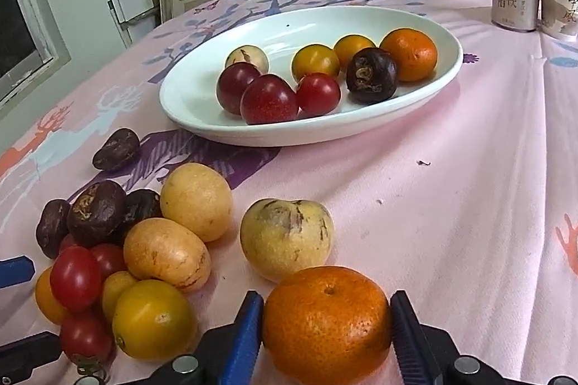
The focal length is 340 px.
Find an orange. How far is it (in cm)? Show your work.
Location: (327, 317)
Edges: (262, 328), (390, 328)
Size in the image = 390 - 262 = 128 px
Actual size ~ 4.3 cm
Distance from the camera = focal length * actual size / size in the image = 340 * 4.3 / 128 = 11.4 cm
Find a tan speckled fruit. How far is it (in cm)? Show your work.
Location: (284, 237)
Edges: (240, 238), (332, 243)
Size in the image = sqrt((332 - 240)**2 + (243 - 238)**2) = 92 px
Actual size ~ 4.0 cm
Distance from the camera = focal length * actual size / size in the image = 340 * 4.0 / 92 = 14.8 cm
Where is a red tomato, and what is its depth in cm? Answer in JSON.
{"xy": [76, 285], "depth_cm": 12.2}
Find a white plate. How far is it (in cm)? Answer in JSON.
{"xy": [187, 99], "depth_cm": 26.7}
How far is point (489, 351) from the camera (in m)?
0.118
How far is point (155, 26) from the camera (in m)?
1.317
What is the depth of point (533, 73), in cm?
26.3
